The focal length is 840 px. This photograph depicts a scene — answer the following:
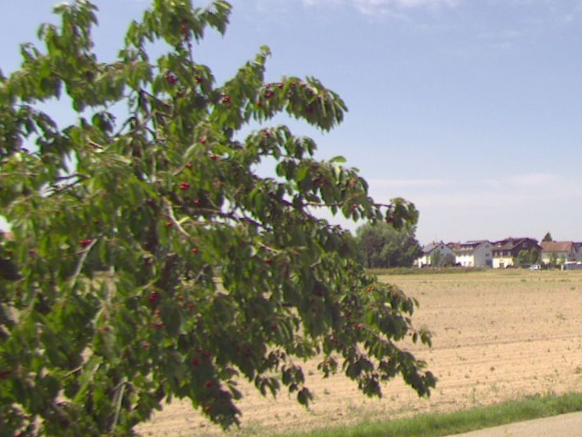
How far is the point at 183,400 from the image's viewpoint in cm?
1693

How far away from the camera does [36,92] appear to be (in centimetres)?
617

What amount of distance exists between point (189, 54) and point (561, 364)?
17.8 meters

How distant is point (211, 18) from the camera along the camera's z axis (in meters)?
4.48

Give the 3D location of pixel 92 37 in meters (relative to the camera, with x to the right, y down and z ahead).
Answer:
(-1.09, -0.99, 5.22)

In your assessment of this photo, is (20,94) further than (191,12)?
Yes

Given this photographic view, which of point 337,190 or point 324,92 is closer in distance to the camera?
point 324,92

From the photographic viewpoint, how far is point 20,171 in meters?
5.24

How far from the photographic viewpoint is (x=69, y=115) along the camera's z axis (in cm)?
573

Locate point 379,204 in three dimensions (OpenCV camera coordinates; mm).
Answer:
(502, -79, 4797)

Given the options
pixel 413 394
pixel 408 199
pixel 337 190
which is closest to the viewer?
pixel 408 199

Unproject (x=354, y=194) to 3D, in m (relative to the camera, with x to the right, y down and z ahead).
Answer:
(0.42, -0.14, 5.47)

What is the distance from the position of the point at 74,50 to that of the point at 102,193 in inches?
77.8

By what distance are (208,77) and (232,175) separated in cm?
54

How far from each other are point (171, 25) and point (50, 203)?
1.00m

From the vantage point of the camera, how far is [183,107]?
16.0 feet

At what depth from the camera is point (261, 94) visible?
5102mm

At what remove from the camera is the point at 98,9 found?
4.83 metres

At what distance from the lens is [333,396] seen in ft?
55.0

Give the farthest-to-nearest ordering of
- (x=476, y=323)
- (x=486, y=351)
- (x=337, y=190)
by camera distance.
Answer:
1. (x=476, y=323)
2. (x=486, y=351)
3. (x=337, y=190)

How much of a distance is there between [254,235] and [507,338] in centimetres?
2378

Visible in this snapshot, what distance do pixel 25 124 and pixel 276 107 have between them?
183cm

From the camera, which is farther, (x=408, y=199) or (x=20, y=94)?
(x=20, y=94)
